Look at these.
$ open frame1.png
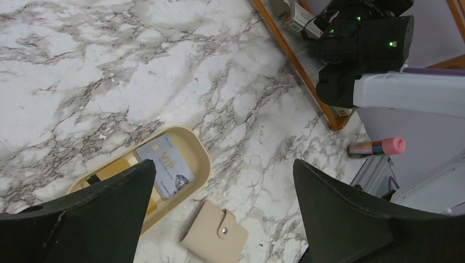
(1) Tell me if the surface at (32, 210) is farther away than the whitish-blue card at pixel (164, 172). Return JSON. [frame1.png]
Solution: {"value": false}
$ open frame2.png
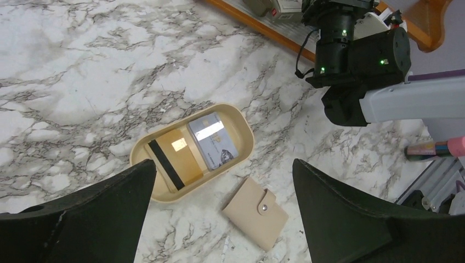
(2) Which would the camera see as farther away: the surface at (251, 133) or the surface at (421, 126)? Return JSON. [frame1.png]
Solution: {"value": "surface at (421, 126)"}
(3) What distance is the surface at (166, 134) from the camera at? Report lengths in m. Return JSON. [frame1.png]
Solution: {"value_m": 0.368}
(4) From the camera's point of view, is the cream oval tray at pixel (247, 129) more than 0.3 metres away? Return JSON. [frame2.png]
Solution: {"value": true}
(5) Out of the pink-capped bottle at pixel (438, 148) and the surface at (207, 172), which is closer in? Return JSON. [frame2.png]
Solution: {"value": "surface at (207, 172)"}
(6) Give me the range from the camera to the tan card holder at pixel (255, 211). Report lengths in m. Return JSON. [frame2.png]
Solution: {"value_m": 0.392}
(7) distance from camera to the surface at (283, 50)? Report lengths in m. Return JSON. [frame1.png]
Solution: {"value_m": 0.587}
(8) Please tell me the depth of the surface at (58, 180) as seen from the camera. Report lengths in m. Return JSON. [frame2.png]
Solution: {"value_m": 0.313}
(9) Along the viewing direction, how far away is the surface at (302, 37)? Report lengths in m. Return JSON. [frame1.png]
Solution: {"value_m": 0.578}
